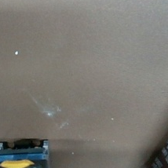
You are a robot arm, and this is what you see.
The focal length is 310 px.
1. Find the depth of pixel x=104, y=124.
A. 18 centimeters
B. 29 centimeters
A
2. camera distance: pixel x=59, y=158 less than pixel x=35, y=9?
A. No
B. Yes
A
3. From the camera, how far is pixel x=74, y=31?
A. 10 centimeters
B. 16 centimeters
B
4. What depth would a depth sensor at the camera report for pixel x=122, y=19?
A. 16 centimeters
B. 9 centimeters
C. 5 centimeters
A
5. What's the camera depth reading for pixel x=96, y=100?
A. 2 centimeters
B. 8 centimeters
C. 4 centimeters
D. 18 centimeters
D
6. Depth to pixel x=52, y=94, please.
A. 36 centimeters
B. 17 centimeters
B
